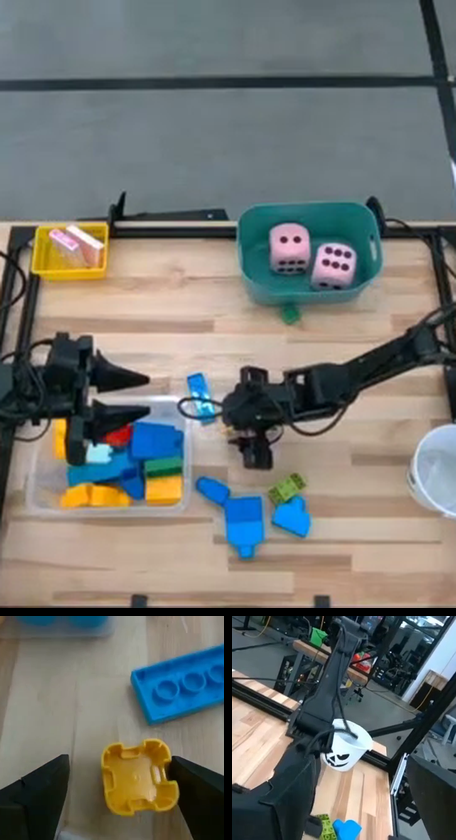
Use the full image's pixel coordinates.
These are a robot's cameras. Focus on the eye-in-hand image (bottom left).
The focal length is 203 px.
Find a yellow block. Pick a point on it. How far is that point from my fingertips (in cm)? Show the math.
Where the fingertips would meet: pixel (120, 763), depth ≈ 10.9 cm
Yellow block: pixel (139, 777), depth ≈ 10.0 cm
Forward = object depth − fingertip depth = 10.0 − 10.9 = -0.9 cm
Right of the fingertips ≈ 0.9 cm
Down from the fingertips ≈ 0.6 cm
Straight-line distance = √(forward² + right² + down²) = √((-0.9)² + 0.9² + 0.6²) = 1.4 cm
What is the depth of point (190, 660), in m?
0.117
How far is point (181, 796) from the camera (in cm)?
9.2
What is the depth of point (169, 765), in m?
0.101
